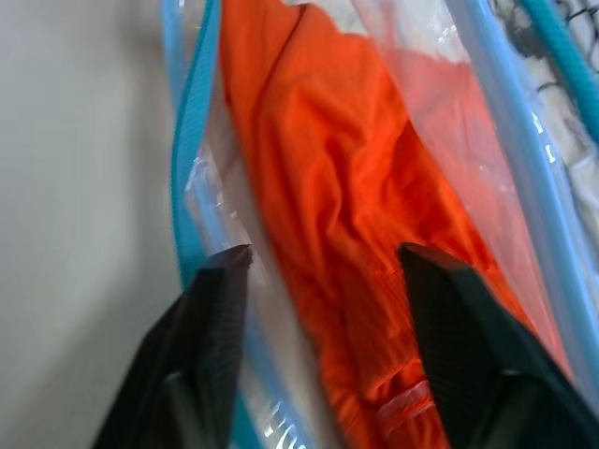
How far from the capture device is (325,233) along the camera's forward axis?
4.81 inches

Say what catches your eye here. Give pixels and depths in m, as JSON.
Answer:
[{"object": "orange cloth", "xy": [309, 169], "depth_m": 0.124}]

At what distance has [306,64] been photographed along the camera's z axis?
0.135 m

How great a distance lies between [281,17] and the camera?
14.0 centimetres

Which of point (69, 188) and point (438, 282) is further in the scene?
point (69, 188)

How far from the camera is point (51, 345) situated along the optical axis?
94 millimetres

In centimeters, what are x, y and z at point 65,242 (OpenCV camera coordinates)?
(-6.5, 0.5, 10.4)

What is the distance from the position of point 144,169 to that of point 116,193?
1.2 centimetres

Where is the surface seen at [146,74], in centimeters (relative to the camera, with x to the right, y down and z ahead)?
(-5.5, -5.5, 13.6)

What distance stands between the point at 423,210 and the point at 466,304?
8.2 centimetres

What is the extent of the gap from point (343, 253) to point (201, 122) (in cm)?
6.4

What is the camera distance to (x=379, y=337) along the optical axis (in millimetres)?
111

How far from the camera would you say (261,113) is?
12.7 centimetres

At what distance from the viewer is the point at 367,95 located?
14.5 cm

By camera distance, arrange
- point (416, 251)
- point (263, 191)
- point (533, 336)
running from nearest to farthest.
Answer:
1. point (533, 336)
2. point (416, 251)
3. point (263, 191)

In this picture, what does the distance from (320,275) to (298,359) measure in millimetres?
27

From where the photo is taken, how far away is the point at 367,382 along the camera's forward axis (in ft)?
0.358

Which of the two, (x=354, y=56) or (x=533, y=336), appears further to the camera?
(x=354, y=56)
